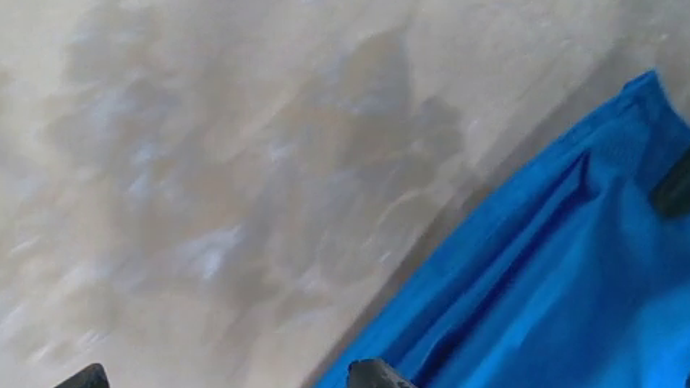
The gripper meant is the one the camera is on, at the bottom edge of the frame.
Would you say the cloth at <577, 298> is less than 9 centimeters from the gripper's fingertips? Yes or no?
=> no
